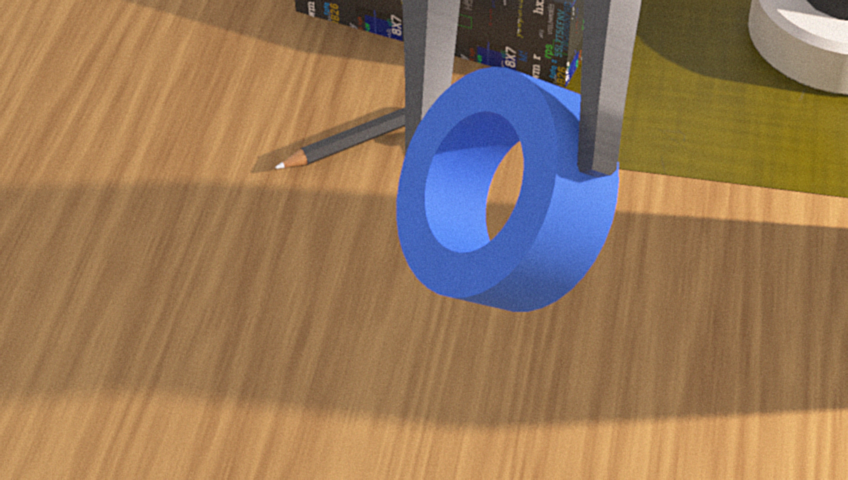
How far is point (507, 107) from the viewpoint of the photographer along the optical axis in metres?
0.34

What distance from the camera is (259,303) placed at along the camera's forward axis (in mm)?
748

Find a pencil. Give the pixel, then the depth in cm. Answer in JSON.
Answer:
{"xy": [346, 139], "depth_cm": 81.2}

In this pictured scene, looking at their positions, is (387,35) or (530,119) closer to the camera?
(530,119)

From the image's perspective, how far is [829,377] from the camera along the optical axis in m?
0.71

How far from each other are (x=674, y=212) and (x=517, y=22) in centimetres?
13.5

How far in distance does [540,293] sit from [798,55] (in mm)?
535

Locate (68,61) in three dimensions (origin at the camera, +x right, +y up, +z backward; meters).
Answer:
(-0.198, 0.099, -0.869)

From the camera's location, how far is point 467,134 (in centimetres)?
35.8

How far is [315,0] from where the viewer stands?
881 millimetres

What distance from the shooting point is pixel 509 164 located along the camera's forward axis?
810 millimetres

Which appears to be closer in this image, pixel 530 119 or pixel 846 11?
pixel 530 119

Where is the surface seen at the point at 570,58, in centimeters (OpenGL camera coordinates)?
(7.9, 9.7, -83.9)

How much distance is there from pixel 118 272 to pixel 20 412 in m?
0.09

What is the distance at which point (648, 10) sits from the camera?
0.89 metres

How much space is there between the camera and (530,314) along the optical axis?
74.1cm

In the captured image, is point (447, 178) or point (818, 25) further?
point (818, 25)

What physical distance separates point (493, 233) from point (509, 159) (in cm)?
5.3
